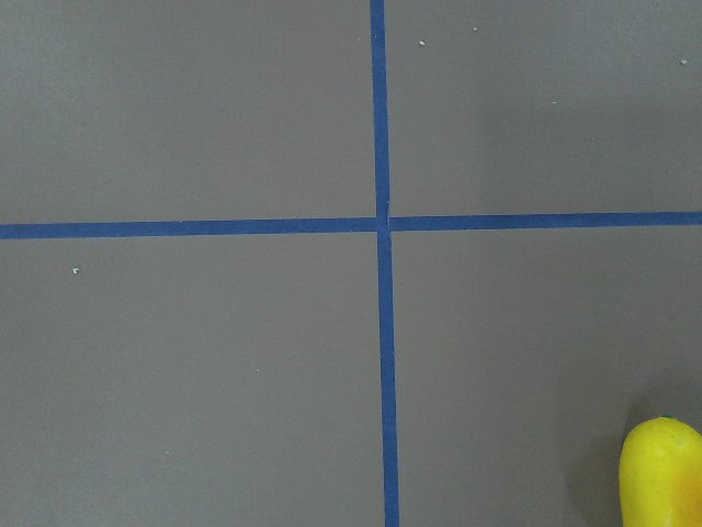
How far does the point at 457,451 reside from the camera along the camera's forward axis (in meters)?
0.357

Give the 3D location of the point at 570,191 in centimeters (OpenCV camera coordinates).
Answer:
(15.7, -5.3, 36.3)

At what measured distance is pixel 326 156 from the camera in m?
0.356

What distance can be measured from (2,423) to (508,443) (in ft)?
1.143

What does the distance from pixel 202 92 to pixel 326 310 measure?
17.4cm

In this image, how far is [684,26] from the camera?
0.368m

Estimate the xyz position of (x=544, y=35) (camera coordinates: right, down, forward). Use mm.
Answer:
(138, -164, 363)

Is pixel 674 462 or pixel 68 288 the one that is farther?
pixel 68 288

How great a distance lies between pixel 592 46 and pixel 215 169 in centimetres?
28.3

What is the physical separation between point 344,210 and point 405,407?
0.474 feet

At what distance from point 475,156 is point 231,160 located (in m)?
0.171

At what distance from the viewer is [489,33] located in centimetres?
36.2

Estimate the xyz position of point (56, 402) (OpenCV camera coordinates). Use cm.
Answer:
(-20.1, 9.3, 34.6)

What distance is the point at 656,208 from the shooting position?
0.365 meters

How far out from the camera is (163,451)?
0.348 meters

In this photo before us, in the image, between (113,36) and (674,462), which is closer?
(674,462)

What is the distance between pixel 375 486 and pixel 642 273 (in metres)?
0.242

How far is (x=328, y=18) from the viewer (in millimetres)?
357

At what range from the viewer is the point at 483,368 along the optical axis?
0.358m

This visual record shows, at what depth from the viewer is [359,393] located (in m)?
0.354
